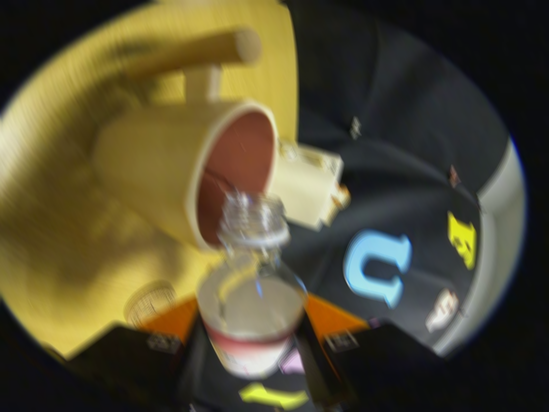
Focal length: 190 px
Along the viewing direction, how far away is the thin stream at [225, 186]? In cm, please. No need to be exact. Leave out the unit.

12

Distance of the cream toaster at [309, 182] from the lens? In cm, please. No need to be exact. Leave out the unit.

38

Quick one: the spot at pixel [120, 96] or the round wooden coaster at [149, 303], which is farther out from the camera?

round wooden coaster at [149, 303]

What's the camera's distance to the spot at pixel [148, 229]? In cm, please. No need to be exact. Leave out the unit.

15

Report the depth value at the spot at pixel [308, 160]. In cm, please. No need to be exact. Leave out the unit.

39

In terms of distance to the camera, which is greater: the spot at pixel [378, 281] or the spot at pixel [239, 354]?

spot at pixel [378, 281]

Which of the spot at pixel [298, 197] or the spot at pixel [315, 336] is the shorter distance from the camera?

spot at pixel [315, 336]

